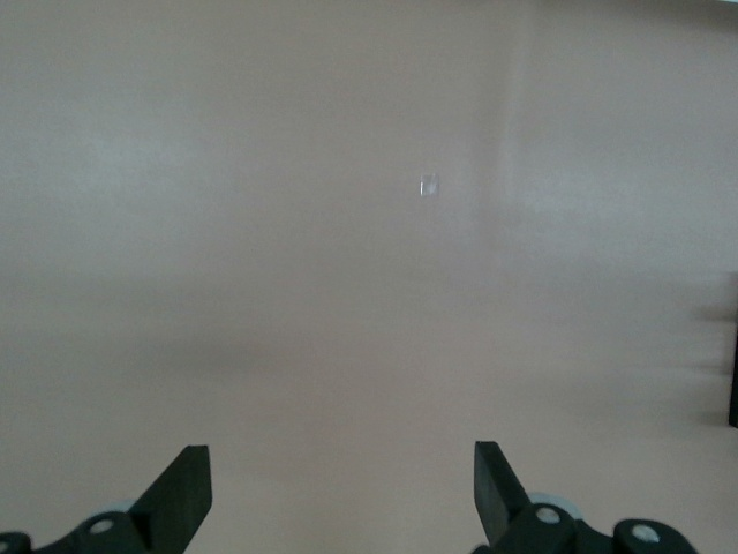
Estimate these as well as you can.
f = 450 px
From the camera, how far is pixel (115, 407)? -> 0.615 m
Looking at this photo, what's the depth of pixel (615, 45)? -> 0.588 m
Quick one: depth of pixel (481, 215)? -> 0.605 m
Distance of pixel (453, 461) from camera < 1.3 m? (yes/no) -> yes
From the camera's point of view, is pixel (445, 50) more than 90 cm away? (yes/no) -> no
